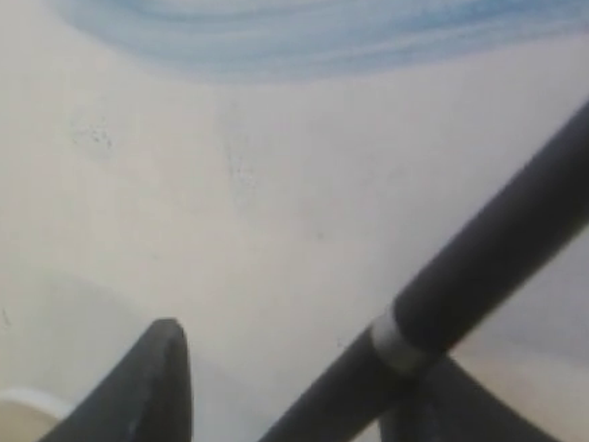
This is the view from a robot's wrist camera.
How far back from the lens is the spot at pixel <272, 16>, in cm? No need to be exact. 14 cm from the camera.
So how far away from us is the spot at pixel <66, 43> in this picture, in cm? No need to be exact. Maybe 18 cm.
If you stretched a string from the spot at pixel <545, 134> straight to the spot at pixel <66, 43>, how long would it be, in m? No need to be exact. Around 0.13 m, point to point.
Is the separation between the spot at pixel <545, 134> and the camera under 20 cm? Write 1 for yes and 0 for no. 1
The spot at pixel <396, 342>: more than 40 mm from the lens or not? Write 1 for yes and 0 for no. 1
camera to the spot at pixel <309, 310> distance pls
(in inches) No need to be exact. I'd estimate 6 in.
